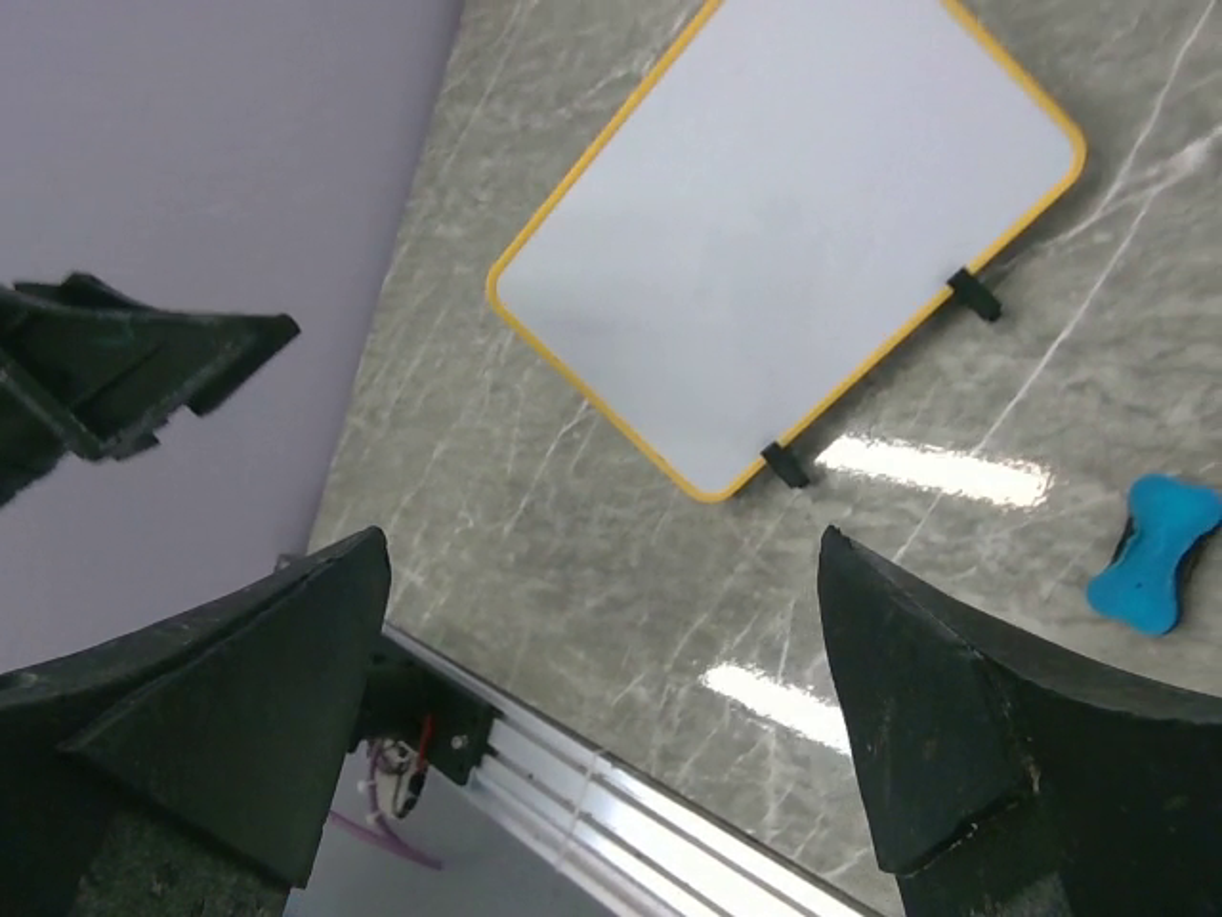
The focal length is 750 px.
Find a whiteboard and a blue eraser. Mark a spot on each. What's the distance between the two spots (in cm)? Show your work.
Whiteboard: at (783, 201), depth: about 42.9 cm
Blue eraser: at (1173, 514), depth: about 34.4 cm
Difference in the image plane: about 23.8 cm
Depth difference = 42.9 - 34.4 = 8.5 cm
Distance = sqrt(difference in the image plane^2 + depth difference^2) = sqrt(23.8^2 + 8.5^2) = 25.3 cm
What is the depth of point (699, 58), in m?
0.416
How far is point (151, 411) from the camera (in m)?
0.332
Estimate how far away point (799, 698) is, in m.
0.459
